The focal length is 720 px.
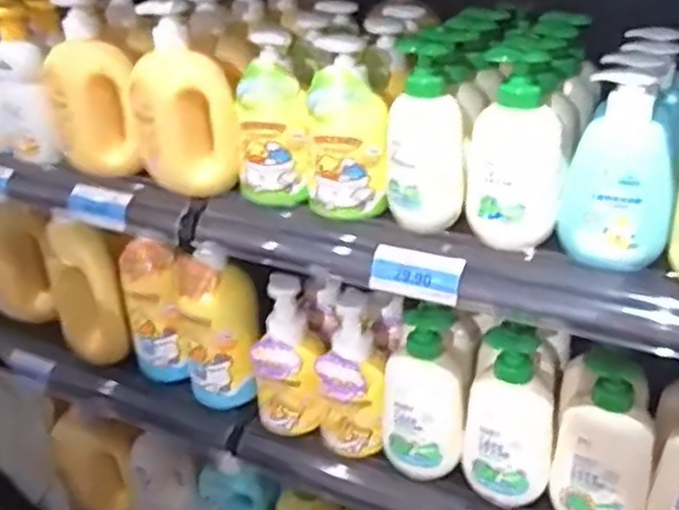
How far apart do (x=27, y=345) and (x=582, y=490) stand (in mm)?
854

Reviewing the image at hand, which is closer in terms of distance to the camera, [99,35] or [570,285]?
[570,285]

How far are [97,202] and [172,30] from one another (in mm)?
203

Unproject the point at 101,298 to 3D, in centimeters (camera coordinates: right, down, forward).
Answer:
(-30.5, 5.5, 93.1)

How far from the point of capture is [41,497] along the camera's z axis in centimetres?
72.0

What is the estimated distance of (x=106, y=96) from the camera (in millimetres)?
766

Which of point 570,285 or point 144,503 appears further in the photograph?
point 144,503

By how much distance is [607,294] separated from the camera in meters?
0.58

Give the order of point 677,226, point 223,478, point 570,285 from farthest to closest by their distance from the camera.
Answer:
point 223,478
point 570,285
point 677,226

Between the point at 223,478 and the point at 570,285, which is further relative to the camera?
the point at 223,478

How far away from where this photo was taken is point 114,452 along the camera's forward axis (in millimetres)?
1135

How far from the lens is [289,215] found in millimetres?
716

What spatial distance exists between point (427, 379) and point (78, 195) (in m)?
0.42

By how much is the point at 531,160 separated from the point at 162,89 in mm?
362

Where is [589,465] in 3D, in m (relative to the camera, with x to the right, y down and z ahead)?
(0.231, 0.194, 0.655)

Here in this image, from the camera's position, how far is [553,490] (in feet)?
2.29

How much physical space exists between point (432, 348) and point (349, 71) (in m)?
0.28

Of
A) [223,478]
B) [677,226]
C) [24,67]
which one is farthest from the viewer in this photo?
[223,478]

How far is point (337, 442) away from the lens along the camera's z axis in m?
0.81

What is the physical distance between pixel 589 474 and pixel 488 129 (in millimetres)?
341

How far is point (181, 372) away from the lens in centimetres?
92.8

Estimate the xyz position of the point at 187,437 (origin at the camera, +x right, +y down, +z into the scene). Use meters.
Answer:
(-0.215, 0.260, 1.034)

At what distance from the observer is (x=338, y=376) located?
2.511 feet
